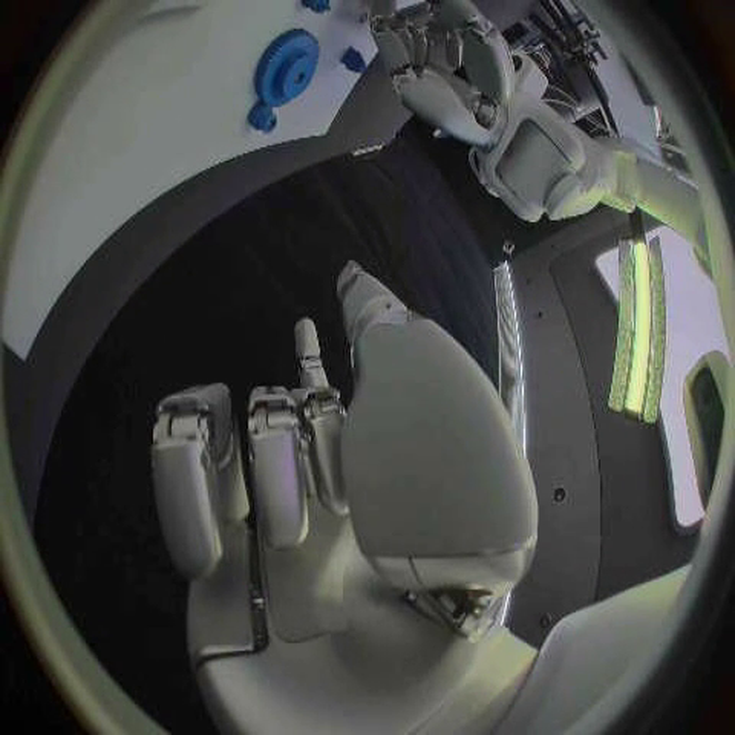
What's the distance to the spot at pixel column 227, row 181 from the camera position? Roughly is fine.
153 mm

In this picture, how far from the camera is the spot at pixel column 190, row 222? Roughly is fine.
144 mm

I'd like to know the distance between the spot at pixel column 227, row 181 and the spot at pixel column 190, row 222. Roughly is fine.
51 mm

